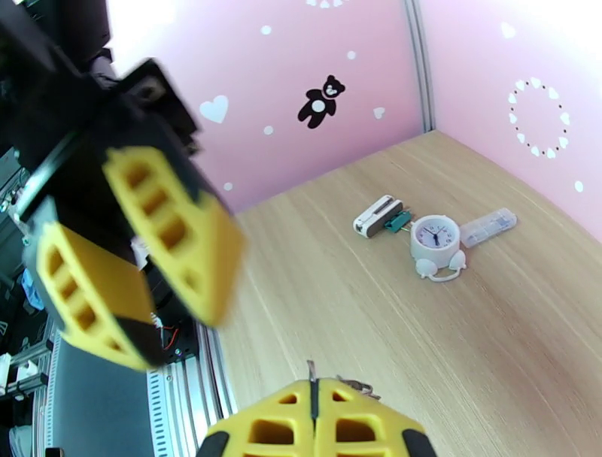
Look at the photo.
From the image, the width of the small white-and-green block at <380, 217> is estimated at 5 cm.
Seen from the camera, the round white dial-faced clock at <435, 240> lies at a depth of 50 cm.
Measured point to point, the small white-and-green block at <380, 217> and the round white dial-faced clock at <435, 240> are 12 cm apart.
